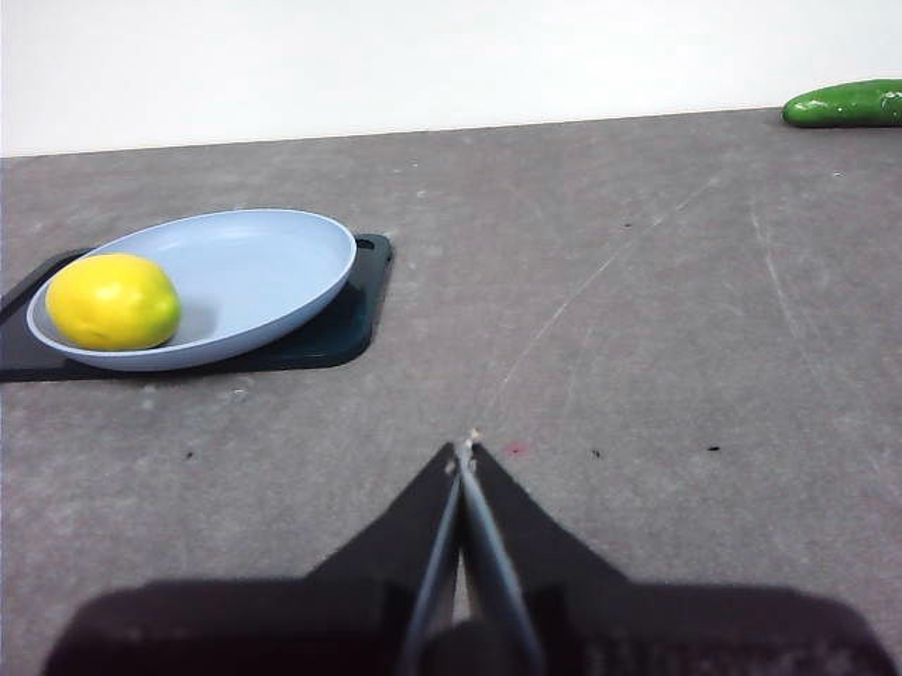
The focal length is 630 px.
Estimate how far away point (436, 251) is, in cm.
47.9
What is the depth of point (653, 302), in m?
0.397
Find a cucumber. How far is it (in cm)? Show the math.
Pixel: (846, 103)
Opposite edges: (841, 85), (841, 127)
Size in pixels = 127 - 85 = 42 px
Real size: about 4.1 cm
Depth = focal length * real size / size in pixels = 630 * 4.1 / 42 = 61.5 cm
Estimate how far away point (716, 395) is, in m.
0.322
